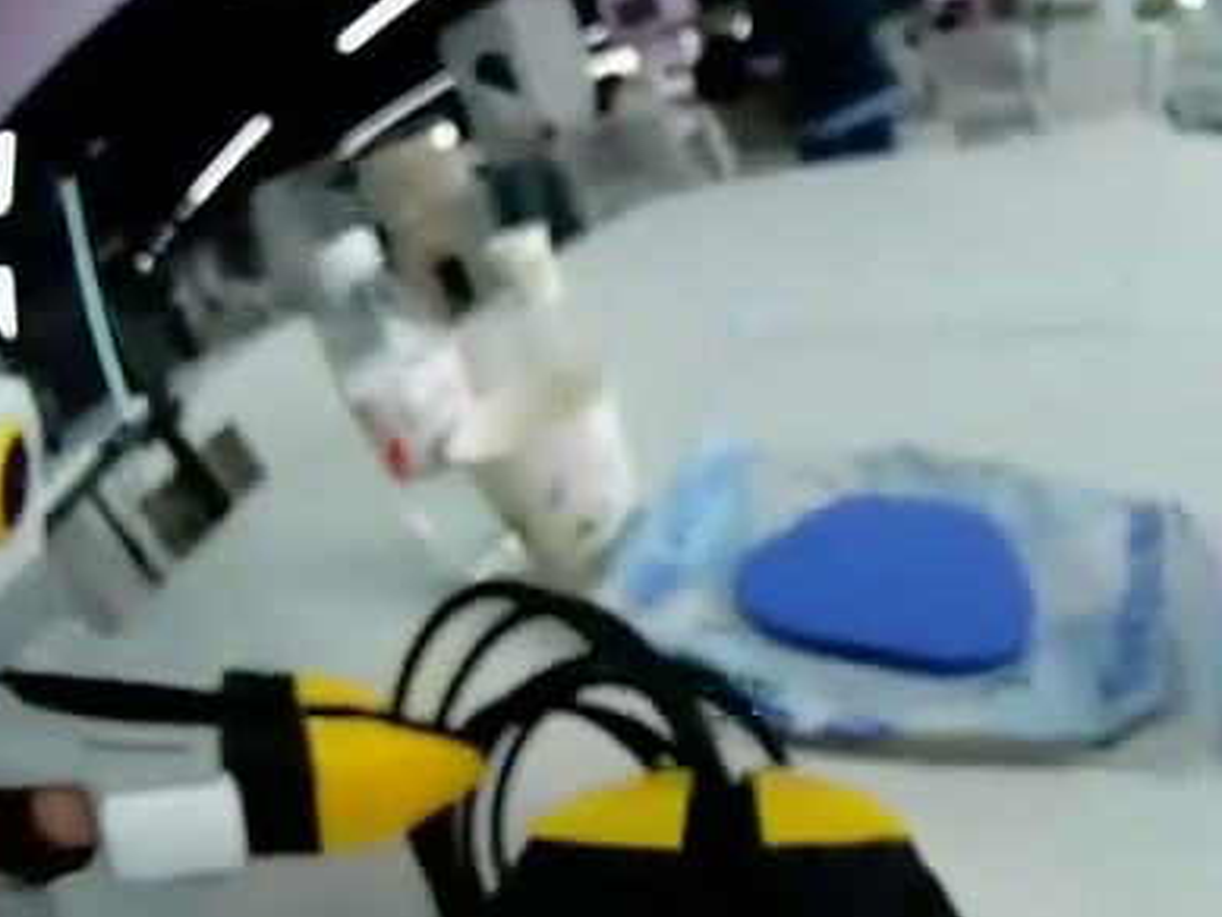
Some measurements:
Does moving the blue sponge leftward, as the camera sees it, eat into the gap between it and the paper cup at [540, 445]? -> yes
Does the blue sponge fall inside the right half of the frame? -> yes
